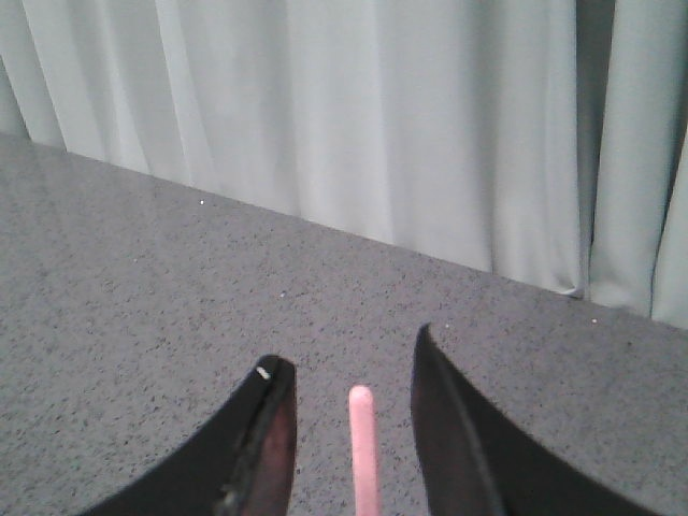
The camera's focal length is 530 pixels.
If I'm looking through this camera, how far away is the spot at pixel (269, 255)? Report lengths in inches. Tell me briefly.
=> Relative to the camera, the spot at pixel (269, 255) sits at a depth of 23.7 inches.
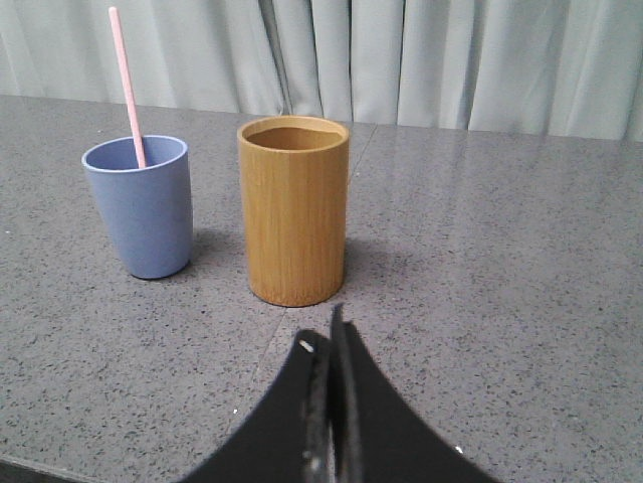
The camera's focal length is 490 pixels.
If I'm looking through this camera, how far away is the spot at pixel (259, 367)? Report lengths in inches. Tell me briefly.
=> Relative to the camera, the spot at pixel (259, 367) sits at a depth of 13.2 inches.
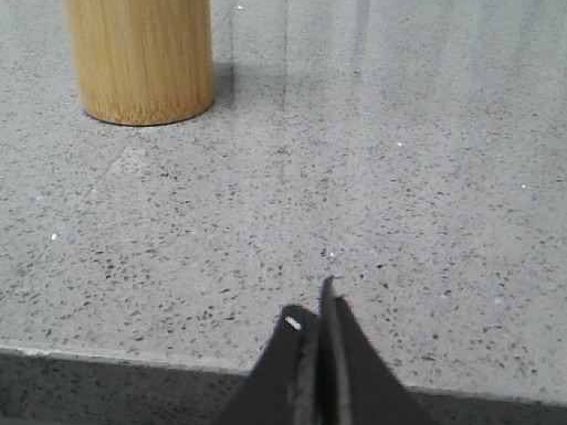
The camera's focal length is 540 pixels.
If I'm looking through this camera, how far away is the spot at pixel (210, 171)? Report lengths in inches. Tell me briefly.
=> Relative to the camera, the spot at pixel (210, 171) sits at a depth of 10.9 inches.
